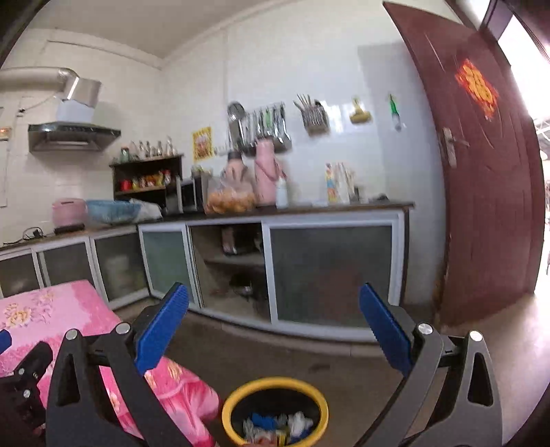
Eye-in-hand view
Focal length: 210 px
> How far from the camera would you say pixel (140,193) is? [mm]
approx. 1876 mm
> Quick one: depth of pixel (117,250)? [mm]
approx. 1282 mm
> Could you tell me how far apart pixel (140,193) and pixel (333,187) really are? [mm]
approx. 1891 mm
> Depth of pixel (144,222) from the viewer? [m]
approx. 1.401 m
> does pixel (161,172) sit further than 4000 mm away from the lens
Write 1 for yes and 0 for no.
0
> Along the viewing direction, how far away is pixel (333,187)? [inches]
approx. 45.1 in
